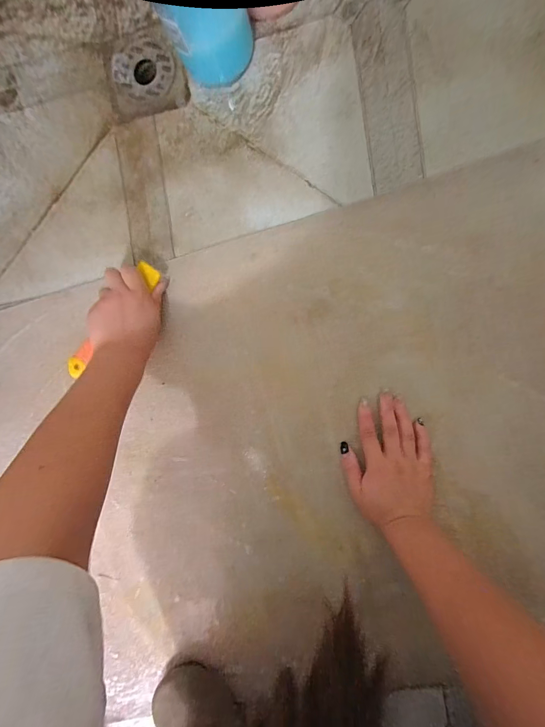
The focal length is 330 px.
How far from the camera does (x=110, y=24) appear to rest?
0.414m

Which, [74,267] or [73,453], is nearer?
[73,453]

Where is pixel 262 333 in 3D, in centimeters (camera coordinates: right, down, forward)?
(-1.2, -3.6, 39.8)

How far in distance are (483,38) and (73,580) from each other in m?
0.609

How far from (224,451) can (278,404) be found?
0.091 meters

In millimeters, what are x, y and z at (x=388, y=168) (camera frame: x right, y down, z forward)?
(131, -219, 371)

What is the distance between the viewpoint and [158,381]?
1.373 feet

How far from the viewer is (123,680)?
44.7 cm

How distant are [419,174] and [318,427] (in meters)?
0.307

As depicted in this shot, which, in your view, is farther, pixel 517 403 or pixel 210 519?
pixel 210 519

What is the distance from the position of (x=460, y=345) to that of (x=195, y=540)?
40.2 centimetres

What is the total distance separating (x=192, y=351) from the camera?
0.413 m

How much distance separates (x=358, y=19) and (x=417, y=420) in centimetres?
45.6

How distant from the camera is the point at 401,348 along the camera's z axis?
0.378 m

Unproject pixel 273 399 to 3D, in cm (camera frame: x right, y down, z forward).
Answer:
(0.1, 4.3, 40.3)

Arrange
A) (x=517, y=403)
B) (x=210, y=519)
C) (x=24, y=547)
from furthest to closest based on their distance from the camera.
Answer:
(x=210, y=519) > (x=517, y=403) > (x=24, y=547)

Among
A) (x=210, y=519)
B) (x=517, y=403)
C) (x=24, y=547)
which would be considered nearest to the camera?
(x=24, y=547)

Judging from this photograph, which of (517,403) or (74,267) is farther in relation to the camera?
(74,267)

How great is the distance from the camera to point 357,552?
0.393m

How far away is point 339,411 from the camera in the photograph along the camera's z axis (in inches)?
15.35

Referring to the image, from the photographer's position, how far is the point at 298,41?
1.246ft

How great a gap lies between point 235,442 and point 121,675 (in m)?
0.366

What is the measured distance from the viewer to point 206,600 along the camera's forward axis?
1.406ft
